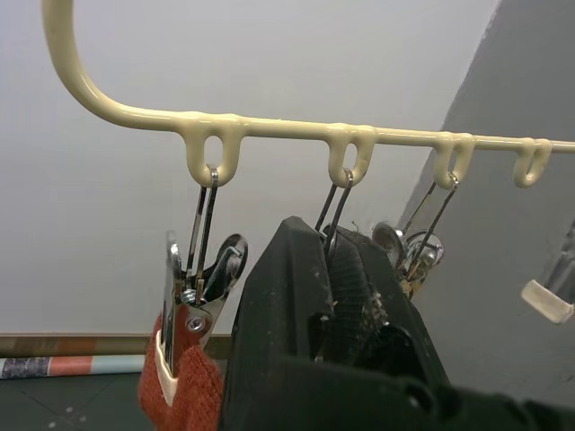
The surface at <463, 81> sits 76.4 centimetres from the camera.
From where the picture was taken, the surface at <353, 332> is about 6.8 centimetres away.
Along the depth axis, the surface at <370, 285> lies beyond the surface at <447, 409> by 2.0 centimetres.
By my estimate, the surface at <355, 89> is 69.3 centimetres from the camera.
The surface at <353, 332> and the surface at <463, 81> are 85.3 centimetres apart.
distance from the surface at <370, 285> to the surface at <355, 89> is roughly 68.6 centimetres
